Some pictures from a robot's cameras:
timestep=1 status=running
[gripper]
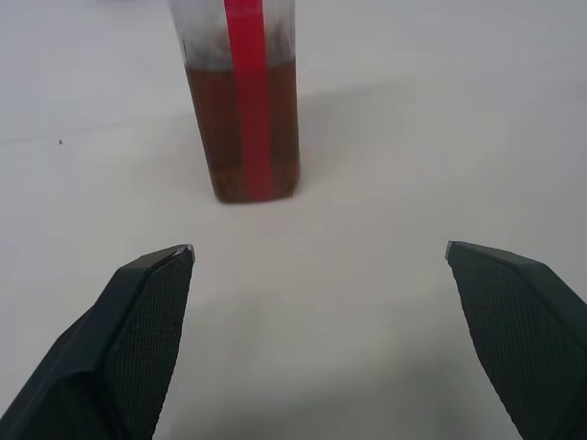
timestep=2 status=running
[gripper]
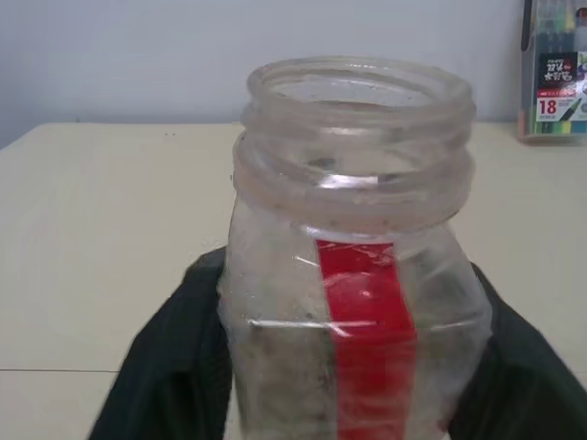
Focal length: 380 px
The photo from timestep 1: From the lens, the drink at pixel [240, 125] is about 162 millimeters away.
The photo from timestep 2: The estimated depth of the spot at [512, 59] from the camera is 462 millimeters.
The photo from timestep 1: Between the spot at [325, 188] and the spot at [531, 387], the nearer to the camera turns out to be the spot at [531, 387].
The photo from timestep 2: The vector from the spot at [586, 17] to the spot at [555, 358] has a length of 508 millimeters.
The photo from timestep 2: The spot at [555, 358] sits 64 millimeters from the camera.
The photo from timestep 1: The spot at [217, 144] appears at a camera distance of 167 millimeters.
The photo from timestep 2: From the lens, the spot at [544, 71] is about 412 millimeters away.
